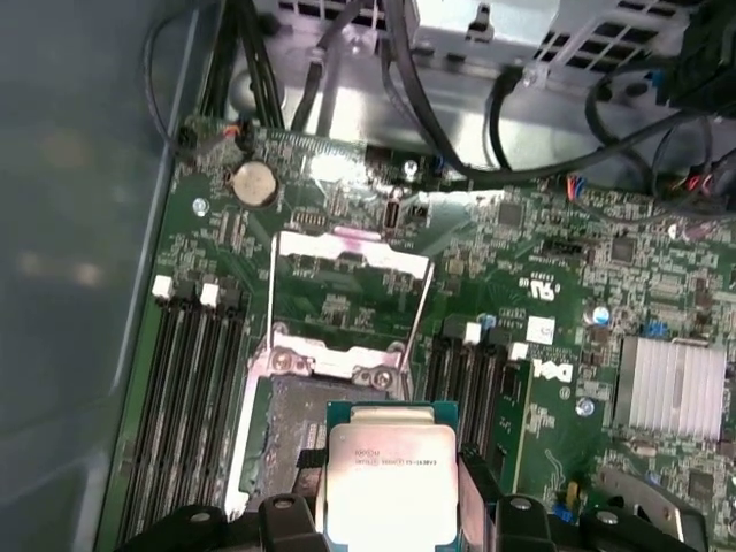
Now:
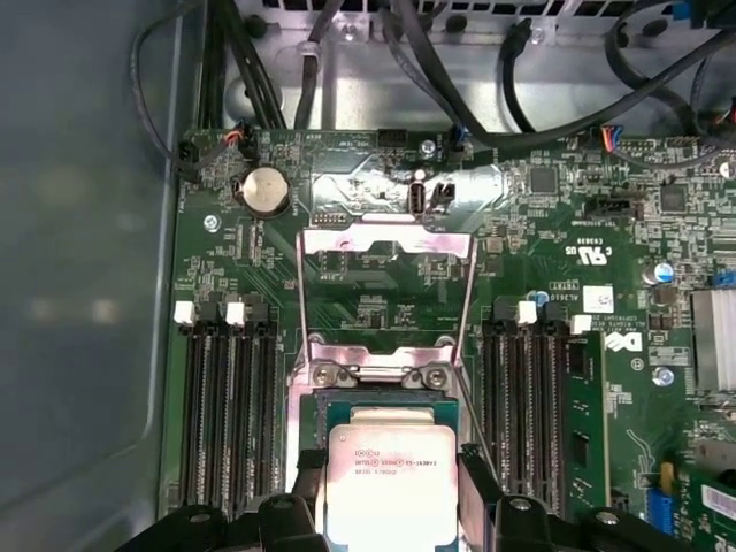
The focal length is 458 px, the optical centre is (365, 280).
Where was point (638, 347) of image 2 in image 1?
[568, 378]
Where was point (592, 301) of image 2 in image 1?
[535, 331]
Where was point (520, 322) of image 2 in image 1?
[465, 341]
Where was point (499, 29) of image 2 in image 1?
[495, 65]
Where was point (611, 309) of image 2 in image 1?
[550, 341]
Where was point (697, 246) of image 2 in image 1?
[636, 296]
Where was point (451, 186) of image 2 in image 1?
[424, 209]
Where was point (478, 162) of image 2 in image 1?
[455, 189]
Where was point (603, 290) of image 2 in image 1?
[546, 322]
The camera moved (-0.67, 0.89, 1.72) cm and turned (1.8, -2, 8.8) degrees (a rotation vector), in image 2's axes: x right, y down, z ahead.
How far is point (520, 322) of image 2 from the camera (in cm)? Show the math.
In image 1: (465, 341)
Lens distortion: small
With the camera's turn undone = (465, 341) rotated by (-1.8, 2, -8.8) degrees = (492, 339)
Shift in x = 492 - 520 = -28 px
Pixels from centre = 492 - 365 = 127 px
Depth = (focal length · move right - pixels from centre · move ahead) / shift = (458 · (-0.67) - 127 · 1.72) / (-28) = (-306.86 - 218.44) / (-28) = -525.3 / (-28) = 18.8 cm
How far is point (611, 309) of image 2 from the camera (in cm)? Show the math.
In image 1: (550, 341)
Lens distortion: small
With the camera's turn undone = (550, 341) rotated by (-1.8, 2, -8.8) degrees = (578, 326)
Shift in x = 578 - 611 = -33 px
Pixels from centre = 578 - 365 = 213 px
Depth = (focal length · move right - pixels from centre · move ahead) / shift = (458 · (-0.67) - 213 · 1.72) / (-33) = (-306.86 - 366.36) / (-33) = -673.22 / (-33) = 20.4 cm
